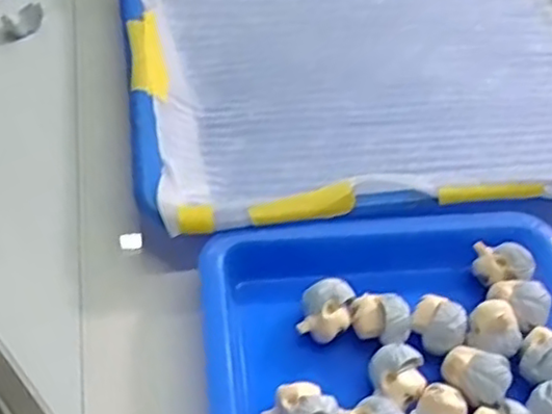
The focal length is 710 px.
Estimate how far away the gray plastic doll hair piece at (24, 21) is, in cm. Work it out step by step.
Opposite edges: (3, 30), (43, 11)
Actual span ~ 2.7 cm
Span in pixels = sqrt((43 - 3)**2 + (30 - 11)**2) = 44 px
Depth = focal length * actual span / span in pixels = 710 * 2.7 / 44 = 43.6 cm
